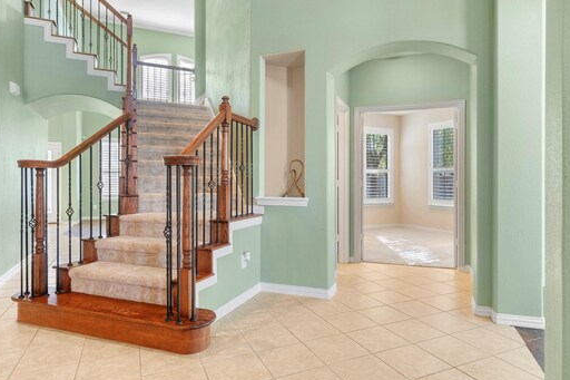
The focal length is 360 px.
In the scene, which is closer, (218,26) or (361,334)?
(361,334)

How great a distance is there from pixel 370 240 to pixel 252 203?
409cm

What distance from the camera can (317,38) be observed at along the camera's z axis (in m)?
3.57

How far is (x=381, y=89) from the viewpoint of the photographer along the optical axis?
16.6 ft

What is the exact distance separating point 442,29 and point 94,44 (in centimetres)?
903

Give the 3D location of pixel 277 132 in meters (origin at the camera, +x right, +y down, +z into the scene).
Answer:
(-0.08, -0.65, 4.10)

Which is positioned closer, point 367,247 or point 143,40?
point 367,247

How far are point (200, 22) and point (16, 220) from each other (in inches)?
172

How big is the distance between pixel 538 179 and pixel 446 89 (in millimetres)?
2360

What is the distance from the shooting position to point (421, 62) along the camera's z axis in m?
4.87

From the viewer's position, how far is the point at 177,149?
4.65m

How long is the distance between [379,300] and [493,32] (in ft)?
8.31

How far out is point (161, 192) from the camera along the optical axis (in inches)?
167

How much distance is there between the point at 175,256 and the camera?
9.66 feet

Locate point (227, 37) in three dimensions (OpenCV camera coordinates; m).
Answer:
(-0.73, -1.94, 4.66)

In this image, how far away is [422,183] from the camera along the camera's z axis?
28.6 feet

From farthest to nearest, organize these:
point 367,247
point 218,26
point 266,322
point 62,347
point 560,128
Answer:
point 367,247 > point 218,26 > point 266,322 > point 62,347 > point 560,128

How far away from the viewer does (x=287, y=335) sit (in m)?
2.65

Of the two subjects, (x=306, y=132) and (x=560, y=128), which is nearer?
(x=560, y=128)

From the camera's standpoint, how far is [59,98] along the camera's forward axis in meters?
5.00

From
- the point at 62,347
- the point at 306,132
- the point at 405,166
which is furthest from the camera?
the point at 405,166

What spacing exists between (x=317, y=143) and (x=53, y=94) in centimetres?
365

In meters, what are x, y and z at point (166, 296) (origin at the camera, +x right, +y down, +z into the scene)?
(-0.87, 0.79, 2.69)
